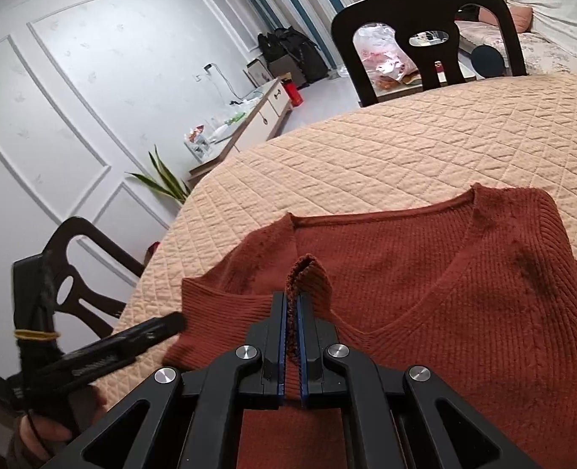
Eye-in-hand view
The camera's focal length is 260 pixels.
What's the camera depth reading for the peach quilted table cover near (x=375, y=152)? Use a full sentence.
The peach quilted table cover near (x=375, y=152) has a depth from the camera of 28.8 cm.
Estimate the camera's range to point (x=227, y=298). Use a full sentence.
The range from the camera to point (x=227, y=298) is 22.8 cm.
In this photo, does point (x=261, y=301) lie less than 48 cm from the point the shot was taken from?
Yes.
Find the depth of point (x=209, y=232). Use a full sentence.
Along the camera's viewing axis, point (x=209, y=232) is 36.3 cm out.
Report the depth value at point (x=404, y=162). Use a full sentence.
The camera is separated from point (x=404, y=162) by 25.3 cm.
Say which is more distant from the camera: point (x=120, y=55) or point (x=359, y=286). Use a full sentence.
Between point (x=120, y=55) and point (x=359, y=286), the one lying at greater depth is point (x=120, y=55).
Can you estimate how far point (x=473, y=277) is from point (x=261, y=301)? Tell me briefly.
Straight-line distance, point (x=261, y=301) to point (x=473, y=277): 16.1 cm.
